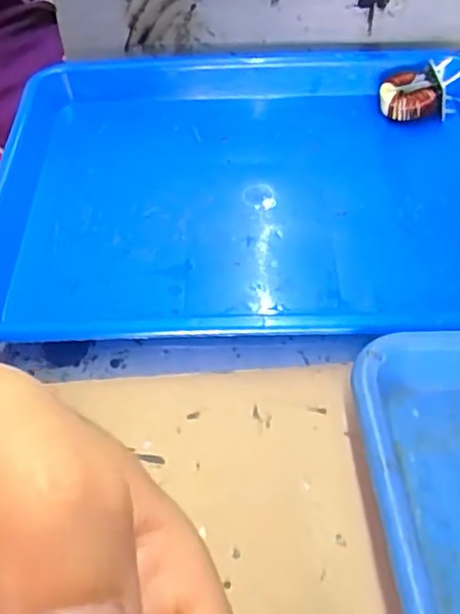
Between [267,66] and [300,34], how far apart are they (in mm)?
41

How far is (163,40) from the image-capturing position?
48.8cm

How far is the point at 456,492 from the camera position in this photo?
0.992ft

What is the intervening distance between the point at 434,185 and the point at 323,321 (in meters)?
0.156

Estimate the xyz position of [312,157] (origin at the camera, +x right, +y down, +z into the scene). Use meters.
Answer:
(0.057, -0.104, 0.439)

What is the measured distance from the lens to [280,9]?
0.465 meters

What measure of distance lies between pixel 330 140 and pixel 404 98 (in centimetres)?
5.8

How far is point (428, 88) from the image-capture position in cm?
44.0

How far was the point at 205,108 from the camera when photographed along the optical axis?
18.58 inches

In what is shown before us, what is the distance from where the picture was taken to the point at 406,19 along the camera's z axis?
0.470 metres

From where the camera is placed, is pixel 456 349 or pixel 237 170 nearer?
pixel 456 349

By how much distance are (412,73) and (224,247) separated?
0.641 ft

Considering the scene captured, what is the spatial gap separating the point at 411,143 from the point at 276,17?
139 millimetres

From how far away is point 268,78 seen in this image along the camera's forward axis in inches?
18.71

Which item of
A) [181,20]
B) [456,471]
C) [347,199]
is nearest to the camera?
[456,471]

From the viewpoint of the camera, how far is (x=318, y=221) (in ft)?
1.324

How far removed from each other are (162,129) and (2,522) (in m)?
0.420

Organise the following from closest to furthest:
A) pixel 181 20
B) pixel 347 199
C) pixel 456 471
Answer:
pixel 456 471
pixel 347 199
pixel 181 20

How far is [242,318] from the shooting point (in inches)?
12.94

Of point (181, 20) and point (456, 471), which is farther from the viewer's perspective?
point (181, 20)

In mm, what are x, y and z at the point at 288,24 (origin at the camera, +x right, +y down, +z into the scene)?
(45, -215, 475)

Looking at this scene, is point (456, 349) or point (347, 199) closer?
point (456, 349)

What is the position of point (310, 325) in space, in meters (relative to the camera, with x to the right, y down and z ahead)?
(0.040, 0.008, 0.327)
